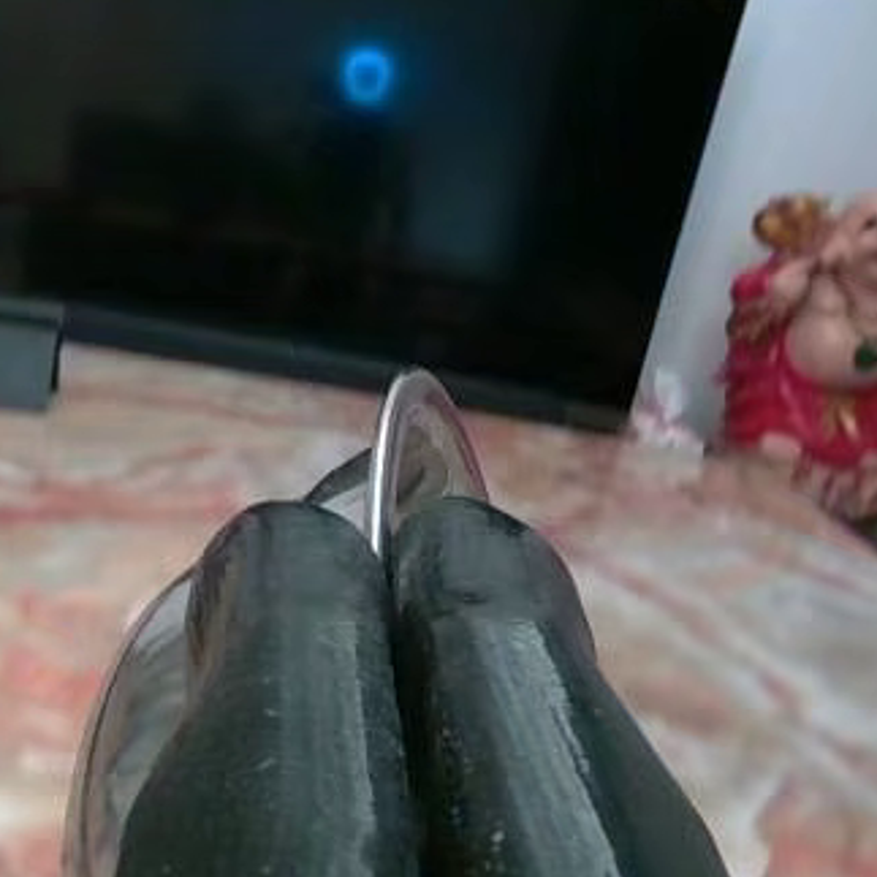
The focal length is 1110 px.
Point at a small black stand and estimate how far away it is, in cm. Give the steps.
Position in the image: (9, 354)
Opposite edges: (7, 408), (17, 306)
Apparent size = √((17 - 7)² + (408 - 306)²) = 102 px
Real size ≈ 7.7 cm
Depth = focal length × real size / apparent size = 1110 × 7.7 / 102 = 83.8 cm
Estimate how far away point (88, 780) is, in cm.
14.9
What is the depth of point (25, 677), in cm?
47.1
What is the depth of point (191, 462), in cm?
77.5
